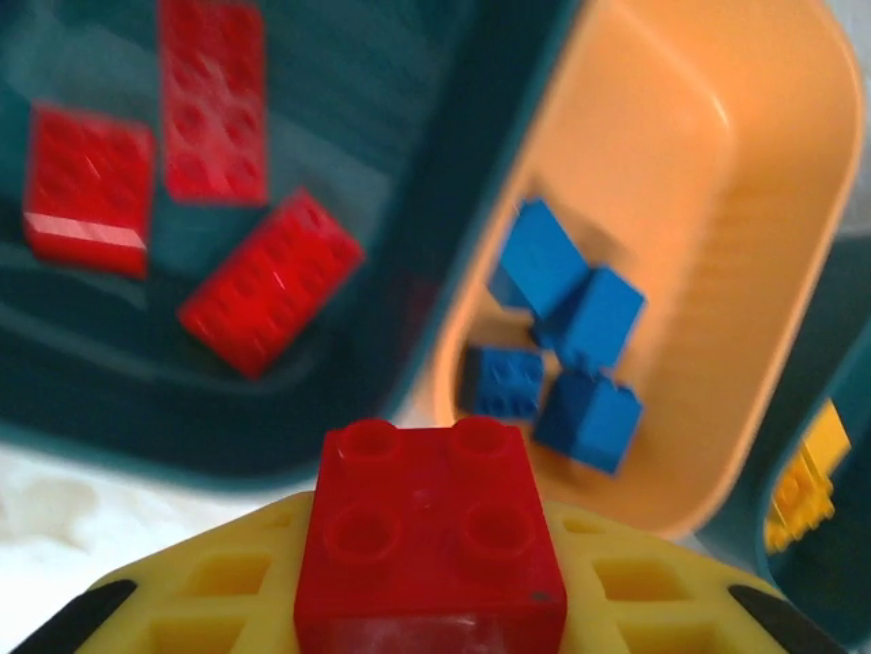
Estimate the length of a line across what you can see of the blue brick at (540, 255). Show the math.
Real size ≈ 4.2 cm
Opposite edges: (499, 301), (564, 230)
Size in pixels = √((564 - 499)² + (301 - 230)²) = 96 px
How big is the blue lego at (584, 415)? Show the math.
Real size ≈ 4.3 cm
Opposite edges: (547, 398), (631, 437)
Size in pixels = √((631 - 547)² + (437 - 398)²) = 93 px
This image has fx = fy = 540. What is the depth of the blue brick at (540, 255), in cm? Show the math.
Depth = focal length · real size / size in pixels = 540 · 4.2 / 96 = 23.6 cm
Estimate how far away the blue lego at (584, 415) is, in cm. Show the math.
Depth = focal length · real size / size in pixels = 540 · 4.3 / 93 = 25.0 cm
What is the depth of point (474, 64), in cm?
21.7
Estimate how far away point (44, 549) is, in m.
0.192
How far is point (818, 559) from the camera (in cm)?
34.9
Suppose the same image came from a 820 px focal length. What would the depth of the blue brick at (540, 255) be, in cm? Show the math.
Depth = focal length · real size / size in pixels = 820 · 4.2 / 96 = 35.9 cm
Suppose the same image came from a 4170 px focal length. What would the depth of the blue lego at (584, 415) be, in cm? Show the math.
Depth = focal length · real size / size in pixels = 4170 · 4.3 / 93 = 192.8 cm
